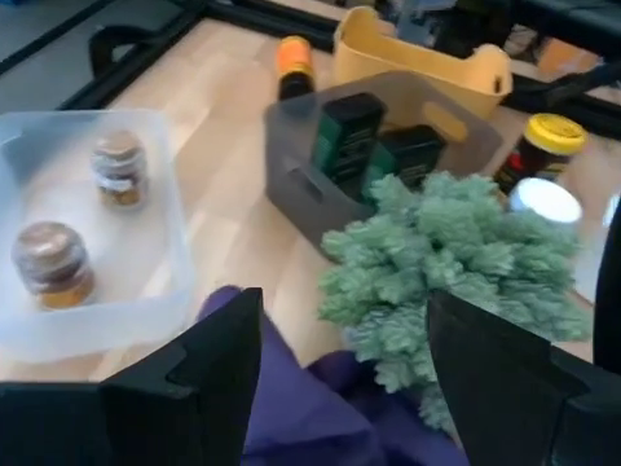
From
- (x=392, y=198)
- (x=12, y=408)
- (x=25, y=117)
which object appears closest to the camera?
(x=12, y=408)

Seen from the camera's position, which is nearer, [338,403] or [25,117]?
[338,403]

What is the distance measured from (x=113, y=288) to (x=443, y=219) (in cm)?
23.9

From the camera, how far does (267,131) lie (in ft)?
1.15

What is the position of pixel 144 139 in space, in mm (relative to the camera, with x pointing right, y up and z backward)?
(-143, 80, -354)

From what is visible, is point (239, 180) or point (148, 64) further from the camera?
point (148, 64)

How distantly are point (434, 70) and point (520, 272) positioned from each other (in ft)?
1.46

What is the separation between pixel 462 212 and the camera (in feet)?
0.73

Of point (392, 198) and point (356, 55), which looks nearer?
point (392, 198)

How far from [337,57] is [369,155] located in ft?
0.44

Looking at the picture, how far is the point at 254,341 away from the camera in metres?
0.09

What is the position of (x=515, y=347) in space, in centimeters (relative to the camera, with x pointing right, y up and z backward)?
(3.5, -2.0, -7.3)

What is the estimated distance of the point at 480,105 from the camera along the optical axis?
466mm

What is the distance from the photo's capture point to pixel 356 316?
240mm

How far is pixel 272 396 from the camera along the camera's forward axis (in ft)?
0.63

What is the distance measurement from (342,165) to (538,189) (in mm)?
169

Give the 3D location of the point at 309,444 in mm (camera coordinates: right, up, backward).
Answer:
(0, -97, -191)

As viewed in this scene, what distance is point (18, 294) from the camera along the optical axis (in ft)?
0.94

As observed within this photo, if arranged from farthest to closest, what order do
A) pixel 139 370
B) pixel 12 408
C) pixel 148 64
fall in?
pixel 148 64, pixel 139 370, pixel 12 408

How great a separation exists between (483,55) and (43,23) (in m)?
2.50

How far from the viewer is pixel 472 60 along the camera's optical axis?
0.57 meters

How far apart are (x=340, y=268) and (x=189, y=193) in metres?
0.20

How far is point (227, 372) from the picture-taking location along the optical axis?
71 millimetres
